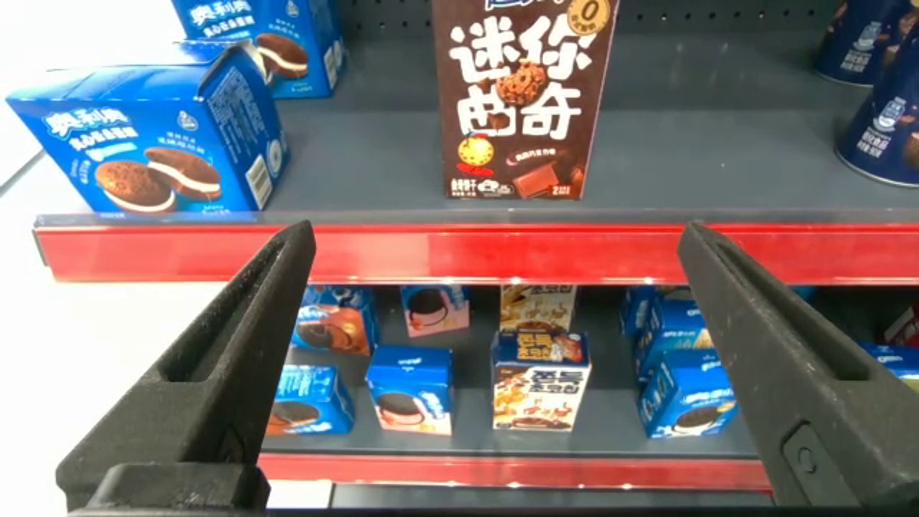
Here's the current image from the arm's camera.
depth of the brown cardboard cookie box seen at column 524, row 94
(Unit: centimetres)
25.8cm.
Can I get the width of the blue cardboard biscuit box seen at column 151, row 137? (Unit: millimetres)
86mm.
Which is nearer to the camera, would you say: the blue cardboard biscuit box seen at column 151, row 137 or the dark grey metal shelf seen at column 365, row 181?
The blue cardboard biscuit box.
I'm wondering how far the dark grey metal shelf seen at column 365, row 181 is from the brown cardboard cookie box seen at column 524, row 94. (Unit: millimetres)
127mm.
